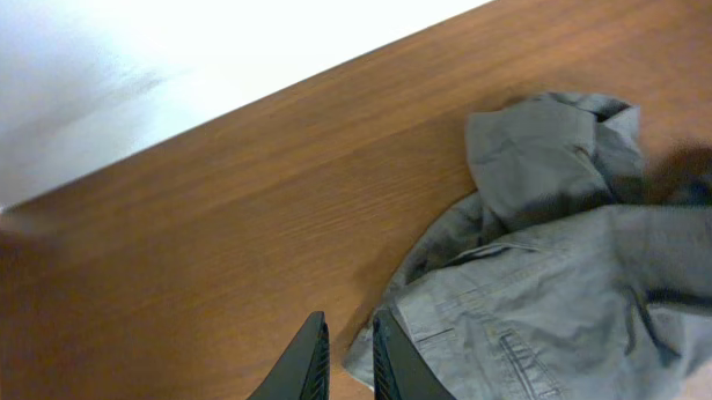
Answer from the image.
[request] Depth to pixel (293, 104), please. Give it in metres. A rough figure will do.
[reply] Roughly 0.59m from the viewpoint.
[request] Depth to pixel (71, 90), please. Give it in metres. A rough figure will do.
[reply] Roughly 0.47m from the viewpoint.
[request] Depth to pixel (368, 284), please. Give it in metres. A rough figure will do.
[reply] Roughly 0.50m from the viewpoint.
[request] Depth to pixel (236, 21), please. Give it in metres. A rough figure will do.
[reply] Roughly 0.46m from the viewpoint.
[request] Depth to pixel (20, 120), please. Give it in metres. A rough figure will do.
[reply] Roughly 0.48m from the viewpoint.
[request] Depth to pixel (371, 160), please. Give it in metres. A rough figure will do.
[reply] Roughly 0.55m from the viewpoint.
